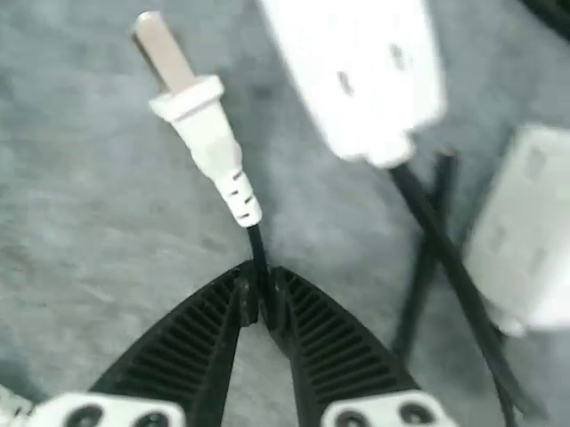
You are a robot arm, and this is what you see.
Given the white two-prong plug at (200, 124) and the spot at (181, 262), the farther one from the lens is the spot at (181, 262).
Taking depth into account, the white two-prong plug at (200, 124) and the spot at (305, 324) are 56 mm apart.
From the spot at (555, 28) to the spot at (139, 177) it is 120 mm.
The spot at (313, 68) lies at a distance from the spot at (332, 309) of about 60 mm.
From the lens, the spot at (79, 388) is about 131 mm away.
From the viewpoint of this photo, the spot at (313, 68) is 88 mm away.
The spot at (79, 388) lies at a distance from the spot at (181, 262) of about 56 mm.
